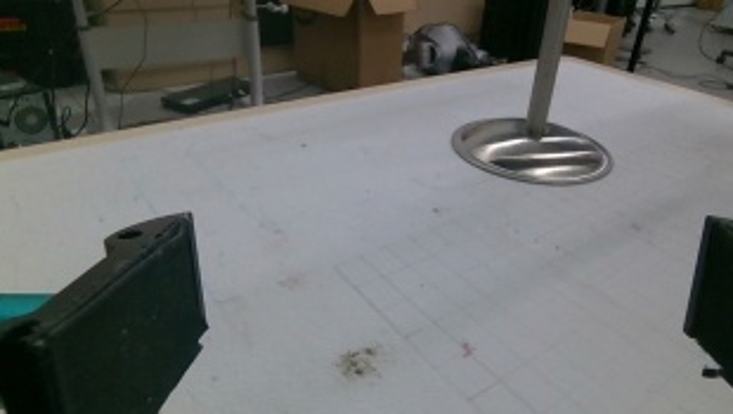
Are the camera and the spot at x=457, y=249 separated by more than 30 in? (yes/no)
No
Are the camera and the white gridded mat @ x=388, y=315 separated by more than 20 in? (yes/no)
No
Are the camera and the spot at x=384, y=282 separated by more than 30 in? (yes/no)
No
